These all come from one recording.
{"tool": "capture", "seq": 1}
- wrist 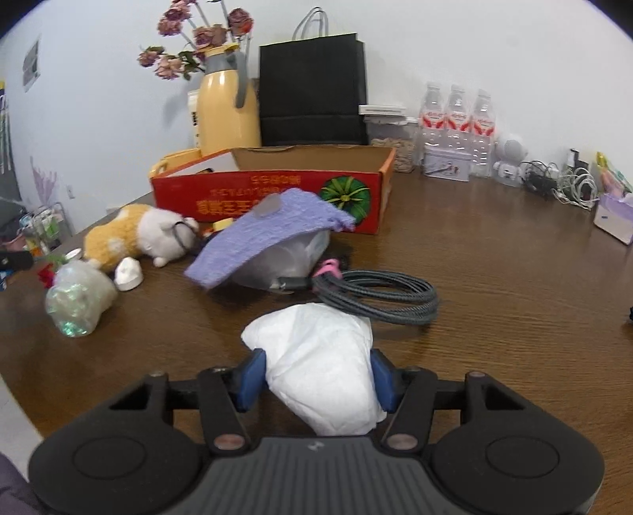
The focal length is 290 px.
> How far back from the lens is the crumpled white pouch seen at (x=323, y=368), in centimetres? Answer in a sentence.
Seen from the camera, the crumpled white pouch seen at (x=323, y=368) lies at a depth of 12.1 cm.
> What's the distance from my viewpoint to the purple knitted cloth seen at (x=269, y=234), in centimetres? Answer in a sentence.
The depth of the purple knitted cloth seen at (x=269, y=234) is 21.2 cm.
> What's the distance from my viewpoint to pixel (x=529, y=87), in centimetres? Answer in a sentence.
The distance from the camera to pixel (x=529, y=87) is 46.2 cm.
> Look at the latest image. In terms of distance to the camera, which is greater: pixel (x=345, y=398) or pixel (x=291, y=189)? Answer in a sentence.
Of pixel (x=345, y=398) and pixel (x=291, y=189), the more remote from the camera is pixel (x=291, y=189).
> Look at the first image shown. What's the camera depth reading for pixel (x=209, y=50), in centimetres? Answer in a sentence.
Pixel (x=209, y=50) sits 44.8 cm from the camera.
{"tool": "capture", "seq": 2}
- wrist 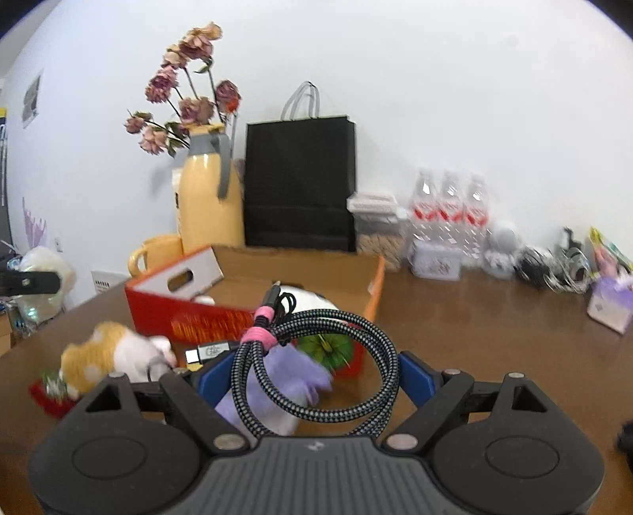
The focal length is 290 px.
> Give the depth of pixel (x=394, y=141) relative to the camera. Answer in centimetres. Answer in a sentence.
Measured from the camera, pixel (x=394, y=141) is 62.6 cm away.
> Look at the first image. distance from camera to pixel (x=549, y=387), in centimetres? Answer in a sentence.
The range from the camera to pixel (x=549, y=387) is 13.8 cm.
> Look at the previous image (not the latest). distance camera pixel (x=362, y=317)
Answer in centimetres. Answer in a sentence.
Measured from the camera, pixel (x=362, y=317) is 17.3 cm away.
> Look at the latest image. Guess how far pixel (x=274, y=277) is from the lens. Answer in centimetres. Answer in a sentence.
From the lens, pixel (x=274, y=277) is about 53.3 cm away.
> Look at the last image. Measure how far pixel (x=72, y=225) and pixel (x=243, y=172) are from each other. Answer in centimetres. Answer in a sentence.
The distance separating pixel (x=72, y=225) and pixel (x=243, y=172) is roughly 113.6 cm.
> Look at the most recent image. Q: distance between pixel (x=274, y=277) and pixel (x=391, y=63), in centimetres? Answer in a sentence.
The straight-line distance between pixel (x=274, y=277) and pixel (x=391, y=63) is 58.4 cm.
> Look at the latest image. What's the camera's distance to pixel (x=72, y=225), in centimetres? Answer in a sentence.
In camera coordinates, pixel (x=72, y=225) has a depth of 107.2 cm.
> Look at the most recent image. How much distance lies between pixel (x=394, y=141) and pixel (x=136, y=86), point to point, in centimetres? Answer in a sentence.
From pixel (x=394, y=141) to pixel (x=136, y=86) it is 92.7 cm.
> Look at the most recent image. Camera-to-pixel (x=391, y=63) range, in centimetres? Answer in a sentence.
Seen from the camera, pixel (x=391, y=63) lies at a depth of 54.8 cm.
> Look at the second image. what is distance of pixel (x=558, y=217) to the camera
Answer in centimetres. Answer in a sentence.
The distance between the lens and pixel (x=558, y=217) is 55.5 cm.
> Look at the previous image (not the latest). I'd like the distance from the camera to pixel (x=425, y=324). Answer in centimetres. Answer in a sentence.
The range from the camera to pixel (x=425, y=324) is 19.7 cm.
